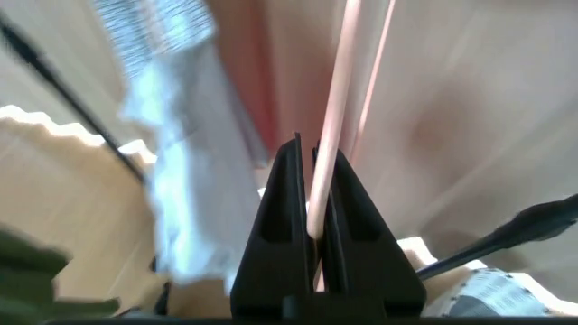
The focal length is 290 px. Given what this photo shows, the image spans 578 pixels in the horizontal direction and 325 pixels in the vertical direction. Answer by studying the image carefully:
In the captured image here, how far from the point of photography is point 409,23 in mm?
428

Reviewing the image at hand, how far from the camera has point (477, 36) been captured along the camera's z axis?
42.5 cm

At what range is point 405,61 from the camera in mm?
486

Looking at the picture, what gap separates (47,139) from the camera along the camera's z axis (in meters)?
1.258

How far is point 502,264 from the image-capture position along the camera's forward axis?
0.767 m

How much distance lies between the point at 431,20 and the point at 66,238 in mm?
1339

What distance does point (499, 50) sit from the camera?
0.436 metres

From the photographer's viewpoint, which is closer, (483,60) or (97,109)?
(483,60)

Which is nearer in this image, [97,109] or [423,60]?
[423,60]

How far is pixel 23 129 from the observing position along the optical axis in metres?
1.277

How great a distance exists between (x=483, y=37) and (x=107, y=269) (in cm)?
127.3

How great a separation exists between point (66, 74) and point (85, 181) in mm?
528

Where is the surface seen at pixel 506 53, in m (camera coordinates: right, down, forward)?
(0.332, -0.166, 0.438)

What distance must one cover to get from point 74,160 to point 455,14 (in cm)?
140.8

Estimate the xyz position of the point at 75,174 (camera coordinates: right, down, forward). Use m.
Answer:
(-0.873, 0.049, 1.195)

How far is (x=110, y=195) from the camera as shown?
115.9cm

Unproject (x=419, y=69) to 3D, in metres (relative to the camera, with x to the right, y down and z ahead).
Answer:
(0.225, -0.158, 0.496)

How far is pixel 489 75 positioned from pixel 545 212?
0.889ft

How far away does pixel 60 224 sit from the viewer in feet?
3.666

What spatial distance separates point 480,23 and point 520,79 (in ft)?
0.448
